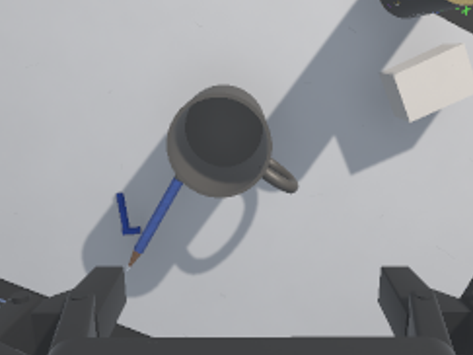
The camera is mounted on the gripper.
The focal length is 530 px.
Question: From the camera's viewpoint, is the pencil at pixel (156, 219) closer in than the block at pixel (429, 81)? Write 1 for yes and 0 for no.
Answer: 0

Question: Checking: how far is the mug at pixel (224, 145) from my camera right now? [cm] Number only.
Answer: 48.0

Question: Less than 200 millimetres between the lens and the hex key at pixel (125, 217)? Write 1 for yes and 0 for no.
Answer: 0

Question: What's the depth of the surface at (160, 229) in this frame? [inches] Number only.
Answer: 19.8

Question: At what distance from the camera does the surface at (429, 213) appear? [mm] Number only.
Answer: 496

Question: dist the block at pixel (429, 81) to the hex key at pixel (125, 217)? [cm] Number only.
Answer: 29.1

